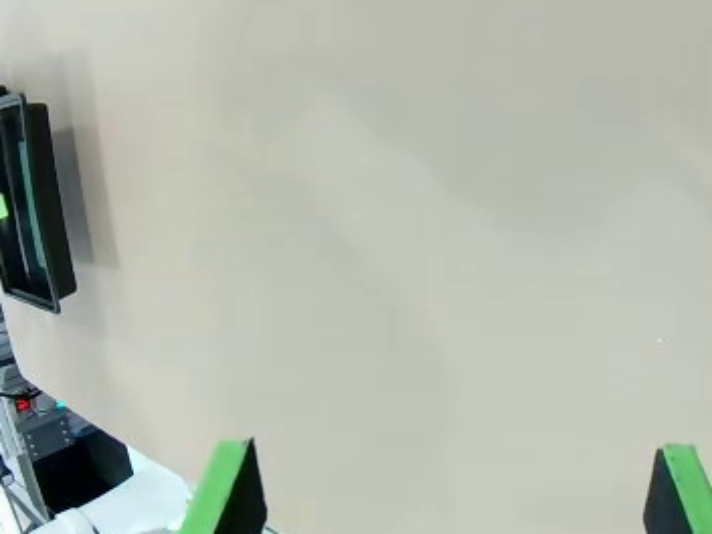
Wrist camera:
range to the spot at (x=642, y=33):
25.3cm
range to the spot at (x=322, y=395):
45.4cm
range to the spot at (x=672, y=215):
26.5cm
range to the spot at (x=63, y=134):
63.1cm
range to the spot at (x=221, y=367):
53.3cm
